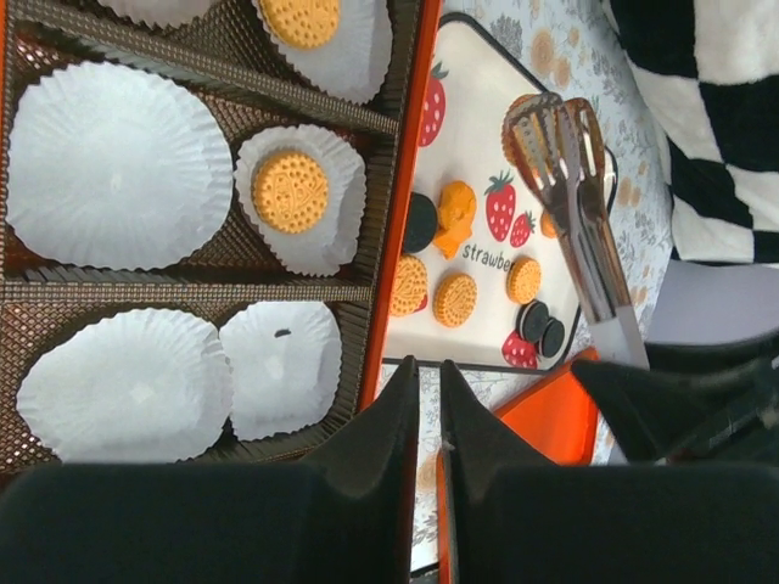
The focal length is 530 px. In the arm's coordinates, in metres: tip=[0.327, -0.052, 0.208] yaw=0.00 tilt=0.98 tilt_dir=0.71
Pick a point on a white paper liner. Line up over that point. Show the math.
White paper liner: at (125, 392)
Where the gripper would land: (169, 264)
Offset right in the image ~ -0.025 m
Offset up in the image ~ -0.069 m
Image right, in the arm's axes = (cos(yaw), sin(yaw)) = (cos(0.00), sin(0.00)) = (1.000, 0.000)
Image up, in the arm's axes = (-sin(yaw), cos(yaw)) = (0.000, 1.000)
Move = offset right * image right + offset up * image up = -0.025 * (1.000, 0.000) + (-0.069) * (0.000, 1.000) = (-0.025, -0.069) m
New position = tip + move = (0.327, -0.052) + (-0.025, -0.069) = (0.302, -0.121) m
Distance to move = sqrt((-0.025)**2 + (-0.069)**2) = 0.073 m
Lined up already (within 0.02 m)? 0.073 >= 0.02, so no
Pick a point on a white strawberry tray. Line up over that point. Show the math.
White strawberry tray: at (480, 78)
Where the gripper would land: (169, 264)
Offset right in the image ~ 0.265 m
Offset up in the image ~ 0.107 m
Image right, in the arm's axes = (cos(yaw), sin(yaw)) = (cos(0.00), sin(0.00)) = (1.000, 0.000)
Image up, in the arm's axes = (-sin(yaw), cos(yaw)) = (0.000, 1.000)
Move = offset right * image right + offset up * image up = 0.265 * (1.000, 0.000) + 0.107 * (0.000, 1.000) = (0.265, 0.107) m
New position = tip + move = (0.327, -0.052) + (0.265, 0.107) = (0.592, 0.055) m
Distance to move = sqrt(0.265**2 + 0.107**2) = 0.286 m
Lined up already (within 0.02 m)? 0.286 >= 0.02, so no
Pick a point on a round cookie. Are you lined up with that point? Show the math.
Round cookie: at (455, 298)
Where the gripper would land: (169, 264)
Offset right in the image ~ 0.232 m
Offset up in the image ~ -0.074 m
Image right, in the arm's axes = (cos(yaw), sin(yaw)) = (cos(0.00), sin(0.00)) = (1.000, 0.000)
Image up, in the arm's axes = (-sin(yaw), cos(yaw)) = (0.000, 1.000)
Move = offset right * image right + offset up * image up = 0.232 * (1.000, 0.000) + (-0.074) * (0.000, 1.000) = (0.232, -0.074) m
New position = tip + move = (0.327, -0.052) + (0.232, -0.074) = (0.559, -0.126) m
Distance to move = sqrt(0.232**2 + (-0.074)**2) = 0.244 m
Lined up (within 0.02 m)? 0.244 >= 0.02, so no
